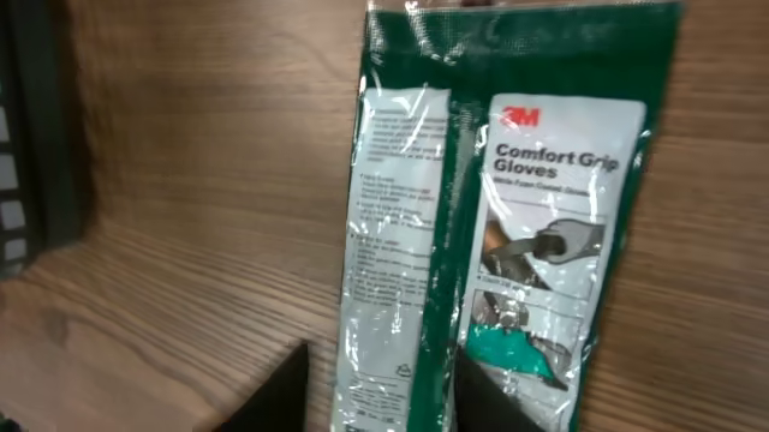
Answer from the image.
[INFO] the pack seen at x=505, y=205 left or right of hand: right
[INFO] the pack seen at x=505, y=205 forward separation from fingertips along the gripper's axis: 10.6 cm
